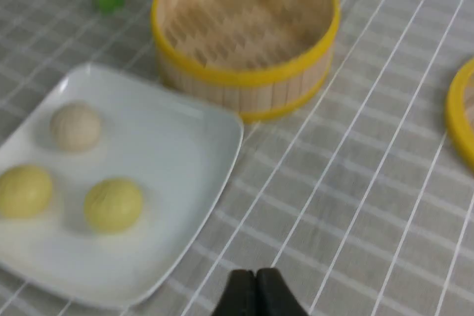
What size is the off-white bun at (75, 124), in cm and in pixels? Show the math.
True span ≈ 5.3 cm
Opposite edges: (75, 102), (75, 151)
Span in the image = 151 - 102 = 49 px
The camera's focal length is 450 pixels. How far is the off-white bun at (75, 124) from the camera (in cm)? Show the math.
Depth = focal length * true span / span in the image = 450 * 5.3 / 49 = 48.7 cm
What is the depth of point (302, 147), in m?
0.507
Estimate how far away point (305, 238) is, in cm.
44.2
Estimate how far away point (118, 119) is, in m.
0.522
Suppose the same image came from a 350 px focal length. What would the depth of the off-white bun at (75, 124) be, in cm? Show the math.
Depth = focal length * true span / span in the image = 350 * 5.3 / 49 = 37.9 cm
